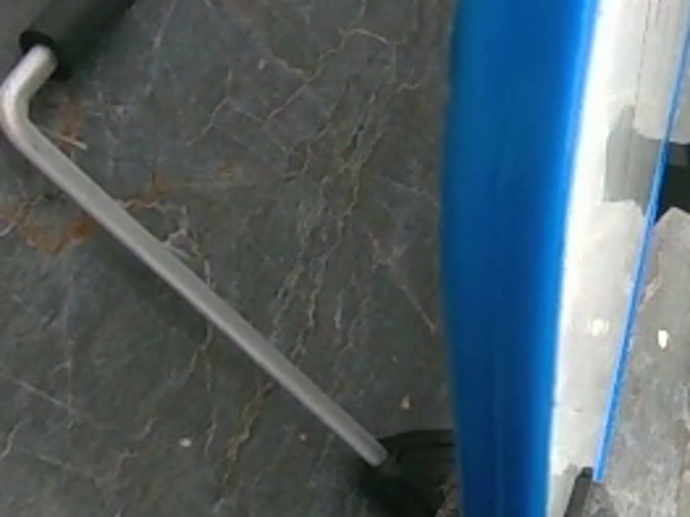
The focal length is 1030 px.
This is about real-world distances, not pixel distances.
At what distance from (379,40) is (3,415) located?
0.454ft

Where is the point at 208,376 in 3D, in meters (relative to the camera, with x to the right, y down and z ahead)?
(-0.026, 0.023, 0.208)

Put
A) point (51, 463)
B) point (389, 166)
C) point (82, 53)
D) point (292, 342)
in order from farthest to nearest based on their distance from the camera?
point (389, 166)
point (292, 342)
point (82, 53)
point (51, 463)

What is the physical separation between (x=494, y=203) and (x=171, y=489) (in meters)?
0.140

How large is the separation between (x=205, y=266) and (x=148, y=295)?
0.016 m

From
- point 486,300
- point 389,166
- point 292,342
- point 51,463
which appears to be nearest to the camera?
point 486,300

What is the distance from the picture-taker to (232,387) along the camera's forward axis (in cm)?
21.2

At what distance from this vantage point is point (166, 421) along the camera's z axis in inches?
7.86

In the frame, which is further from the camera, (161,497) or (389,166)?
(389,166)

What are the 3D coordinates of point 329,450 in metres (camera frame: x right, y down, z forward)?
(-0.003, 0.042, 0.226)

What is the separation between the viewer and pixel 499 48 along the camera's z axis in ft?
0.224

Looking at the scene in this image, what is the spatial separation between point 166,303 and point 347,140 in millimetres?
69

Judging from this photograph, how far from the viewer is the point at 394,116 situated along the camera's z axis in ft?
0.879

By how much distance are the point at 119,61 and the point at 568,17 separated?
15.8 cm

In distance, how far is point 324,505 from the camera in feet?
0.724

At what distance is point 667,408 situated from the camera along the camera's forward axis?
13.22 inches

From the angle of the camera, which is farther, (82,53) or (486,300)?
(82,53)

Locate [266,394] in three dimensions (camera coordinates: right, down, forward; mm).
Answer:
(-16, 28, 217)

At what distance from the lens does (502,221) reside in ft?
0.235

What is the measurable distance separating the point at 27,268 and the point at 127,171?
1.16 inches

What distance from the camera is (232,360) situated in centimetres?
21.4

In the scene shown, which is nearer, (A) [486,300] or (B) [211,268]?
(A) [486,300]

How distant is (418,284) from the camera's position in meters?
0.260
